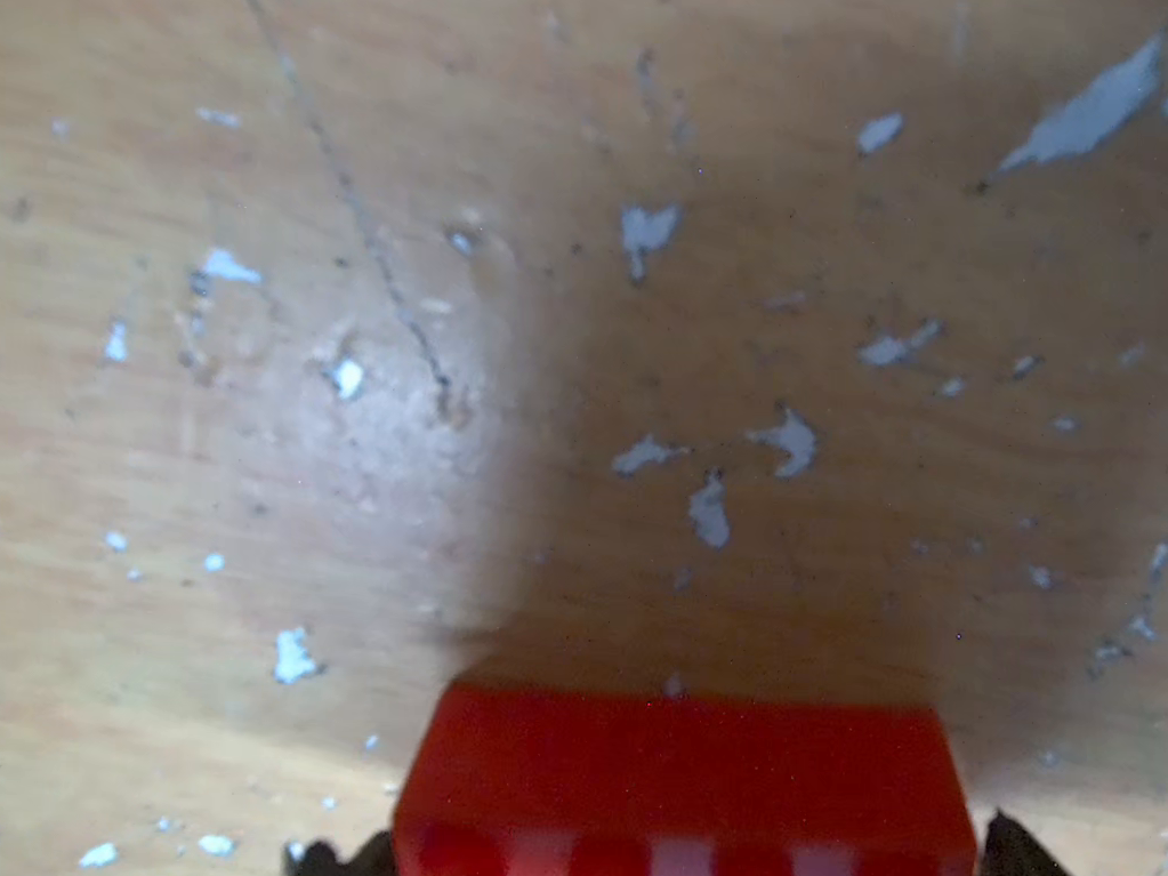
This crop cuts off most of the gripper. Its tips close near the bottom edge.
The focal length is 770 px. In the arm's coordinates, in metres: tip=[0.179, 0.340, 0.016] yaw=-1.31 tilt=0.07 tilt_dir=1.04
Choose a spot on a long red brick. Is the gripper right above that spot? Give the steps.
Long red brick: at (683, 771)
Spot straight below the gripper: (680, 868)
Gap right in the picture ≈ 0.001 m
Gap up in the picture ≈ 0.014 m
Picture right, in the arm's axes = (cos(yaw), sin(yaw)) = (cos(-1.31), sin(-1.31)) = (0.258, -0.966)
Picture up, in the arm's axes = (-sin(yaw), cos(yaw)) = (0.966, 0.258)
Move = gap right × picture right + gap up × picture up = 0.001 × (0.258, -0.966) + 0.014 × (0.966, 0.258) = (0.014, 0.003) m
New position = tip + move = (0.179, 0.340) + (0.014, 0.003) = (0.193, 0.343) m
Length of the move = √(0.014² + 0.003²) = 0.014 m
Lined up (within 0.02 m)? 0.014 < 0.02, so yes
